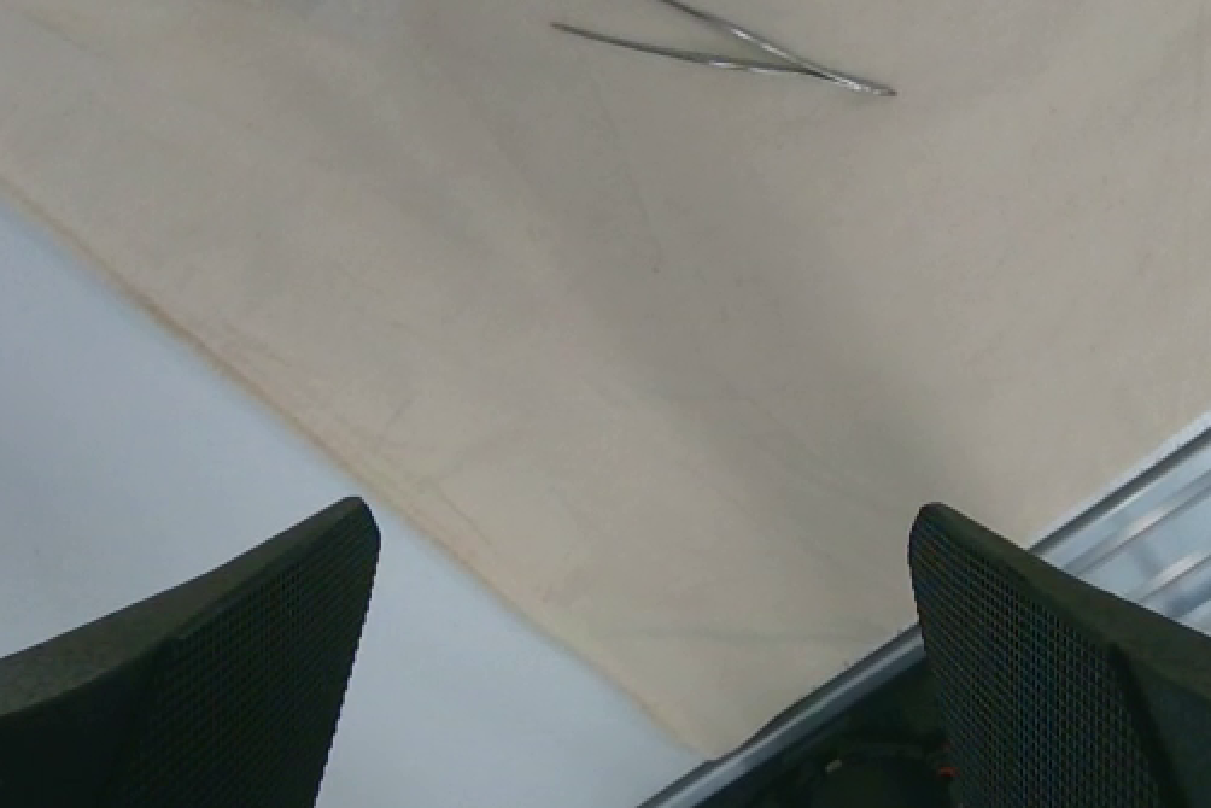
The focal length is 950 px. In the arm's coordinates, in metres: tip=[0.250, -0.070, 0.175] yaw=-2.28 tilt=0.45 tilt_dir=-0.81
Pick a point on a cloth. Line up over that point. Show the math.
Cloth: at (584, 336)
Where the gripper would land: (621, 248)
Error right in the picture: about -0.011 m
Error up in the picture: about -0.030 m
Picture right, in the arm's axes = (cos(yaw), sin(yaw)) = (cos(-2.28), sin(-2.28)) = (-0.651, -0.759)
Picture up, in the arm's axes = (-sin(yaw), cos(yaw)) = (0.759, -0.651)
Move = error right * picture right + error up * picture up = -0.011 * (-0.651, -0.759) + (-0.030) * (0.759, -0.651) = (-0.016, 0.028) m
New position = tip + move = (0.250, -0.070) + (-0.016, 0.028) = (0.234, -0.042) m
Distance to move = sqrt((-0.016)^2 + 0.028^2) = 0.032 m
Lined up before the move (within 0.02 m)? 0.032 >= 0.02, so no
